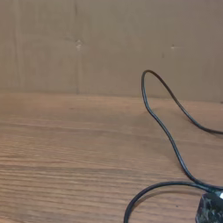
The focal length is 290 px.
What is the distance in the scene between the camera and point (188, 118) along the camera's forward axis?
0.557 meters

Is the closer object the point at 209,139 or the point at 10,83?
the point at 209,139

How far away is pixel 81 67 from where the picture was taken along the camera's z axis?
63.1cm

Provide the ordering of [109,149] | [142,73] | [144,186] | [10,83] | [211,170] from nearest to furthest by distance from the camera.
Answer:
1. [144,186]
2. [211,170]
3. [109,149]
4. [142,73]
5. [10,83]

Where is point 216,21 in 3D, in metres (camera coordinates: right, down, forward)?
(0.190, -0.166, 0.561)

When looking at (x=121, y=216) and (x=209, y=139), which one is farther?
(x=209, y=139)

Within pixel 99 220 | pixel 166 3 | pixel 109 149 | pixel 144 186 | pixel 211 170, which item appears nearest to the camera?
pixel 99 220

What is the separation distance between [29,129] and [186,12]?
0.365 m

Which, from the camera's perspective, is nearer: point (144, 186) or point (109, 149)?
point (144, 186)

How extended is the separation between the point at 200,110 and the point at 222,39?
139 millimetres

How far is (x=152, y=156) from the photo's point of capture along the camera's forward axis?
44.5cm

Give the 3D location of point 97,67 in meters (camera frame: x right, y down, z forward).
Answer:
(-0.031, -0.097, 0.625)

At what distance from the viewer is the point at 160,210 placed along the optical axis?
350 mm

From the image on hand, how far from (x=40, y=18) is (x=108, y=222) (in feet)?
1.472

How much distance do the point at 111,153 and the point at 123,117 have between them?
0.121m

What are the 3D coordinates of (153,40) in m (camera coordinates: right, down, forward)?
(0.081, -0.143, 0.588)

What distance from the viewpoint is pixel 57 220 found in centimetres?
32.5

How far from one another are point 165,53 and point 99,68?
0.454ft

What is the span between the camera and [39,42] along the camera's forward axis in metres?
0.619

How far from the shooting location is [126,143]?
0.475 metres

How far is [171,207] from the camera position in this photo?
356mm

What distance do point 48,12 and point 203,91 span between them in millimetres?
361

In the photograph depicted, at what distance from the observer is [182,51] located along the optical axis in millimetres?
590
